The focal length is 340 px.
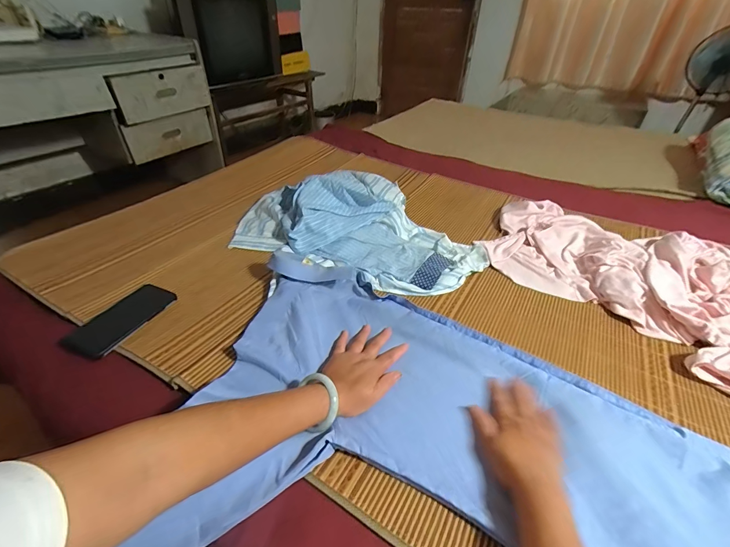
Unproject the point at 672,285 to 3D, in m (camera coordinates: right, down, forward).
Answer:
(0.613, 0.023, 0.666)

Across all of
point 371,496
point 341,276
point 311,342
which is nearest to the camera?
point 371,496

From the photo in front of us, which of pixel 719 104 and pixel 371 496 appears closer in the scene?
pixel 371 496

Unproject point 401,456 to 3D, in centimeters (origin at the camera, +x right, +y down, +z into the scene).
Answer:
(4.6, 23.1, 42.6)

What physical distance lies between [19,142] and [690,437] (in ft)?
7.769

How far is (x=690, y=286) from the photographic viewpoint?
688 millimetres

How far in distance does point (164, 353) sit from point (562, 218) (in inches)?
37.21

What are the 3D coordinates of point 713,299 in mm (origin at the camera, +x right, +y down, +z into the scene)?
(678, 51, 651)

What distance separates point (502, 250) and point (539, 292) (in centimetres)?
14.2

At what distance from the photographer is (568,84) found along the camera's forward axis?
7.204ft

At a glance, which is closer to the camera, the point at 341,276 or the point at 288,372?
the point at 288,372

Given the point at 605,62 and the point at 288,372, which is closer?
the point at 288,372

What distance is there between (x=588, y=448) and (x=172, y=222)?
95.7cm

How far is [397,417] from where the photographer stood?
47.6cm

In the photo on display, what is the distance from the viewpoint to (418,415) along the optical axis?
48.1 centimetres

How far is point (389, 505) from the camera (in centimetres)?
38.9

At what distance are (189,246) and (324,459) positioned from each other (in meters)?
0.571

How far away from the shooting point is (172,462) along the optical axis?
11.61 inches

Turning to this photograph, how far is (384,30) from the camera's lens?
2.311 metres

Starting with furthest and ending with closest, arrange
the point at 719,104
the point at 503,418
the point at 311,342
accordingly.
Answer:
1. the point at 719,104
2. the point at 311,342
3. the point at 503,418

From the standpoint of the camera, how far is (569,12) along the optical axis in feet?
6.284

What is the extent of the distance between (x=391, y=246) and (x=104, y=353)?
0.566 meters

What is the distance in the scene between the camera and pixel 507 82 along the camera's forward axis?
233.3 centimetres
